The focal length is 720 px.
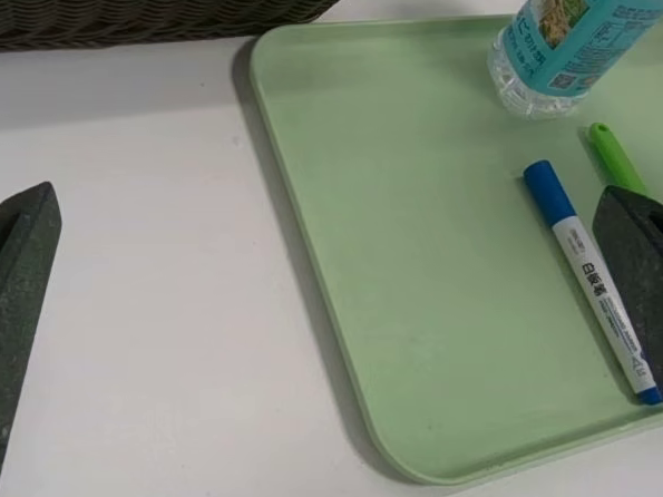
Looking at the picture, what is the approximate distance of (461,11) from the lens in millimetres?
496

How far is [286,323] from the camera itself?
1.160 ft

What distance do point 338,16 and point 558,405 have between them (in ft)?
0.87

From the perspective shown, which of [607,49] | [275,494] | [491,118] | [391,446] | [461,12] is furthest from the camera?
[461,12]

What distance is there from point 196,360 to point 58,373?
2.44 inches

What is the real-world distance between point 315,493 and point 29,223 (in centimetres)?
25.0

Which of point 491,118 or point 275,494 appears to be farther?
point 491,118

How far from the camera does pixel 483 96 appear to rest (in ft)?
1.51

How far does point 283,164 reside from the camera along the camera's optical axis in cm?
38.0

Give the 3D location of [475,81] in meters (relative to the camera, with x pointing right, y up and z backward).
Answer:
(0.090, 0.107, -0.465)

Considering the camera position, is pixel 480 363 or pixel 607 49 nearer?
pixel 480 363

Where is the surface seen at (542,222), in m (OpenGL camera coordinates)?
(0.121, 0.016, -0.429)

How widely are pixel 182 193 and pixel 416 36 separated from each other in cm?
19.6

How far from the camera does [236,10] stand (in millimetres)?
389

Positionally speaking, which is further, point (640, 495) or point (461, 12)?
point (461, 12)

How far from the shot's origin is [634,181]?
44.8 cm

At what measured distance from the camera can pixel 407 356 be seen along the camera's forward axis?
0.36 meters

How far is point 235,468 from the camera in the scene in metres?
0.32

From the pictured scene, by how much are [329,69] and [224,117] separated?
0.250ft

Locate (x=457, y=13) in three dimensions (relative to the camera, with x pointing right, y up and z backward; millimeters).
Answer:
(85, 160, -494)

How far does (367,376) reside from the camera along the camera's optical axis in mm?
351

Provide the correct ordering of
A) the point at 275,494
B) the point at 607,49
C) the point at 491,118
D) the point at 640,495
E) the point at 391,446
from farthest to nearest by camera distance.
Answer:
the point at 491,118 → the point at 607,49 → the point at 640,495 → the point at 391,446 → the point at 275,494

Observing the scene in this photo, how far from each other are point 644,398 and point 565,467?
6.1 cm
